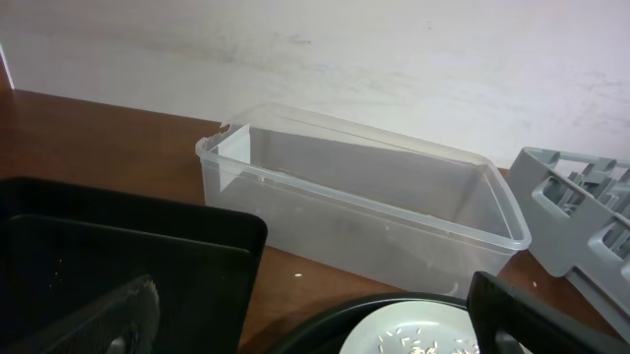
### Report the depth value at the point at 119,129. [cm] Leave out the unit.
51.9

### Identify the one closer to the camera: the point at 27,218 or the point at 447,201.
point at 27,218

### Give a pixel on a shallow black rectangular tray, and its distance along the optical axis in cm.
117,257, 29.5 cm

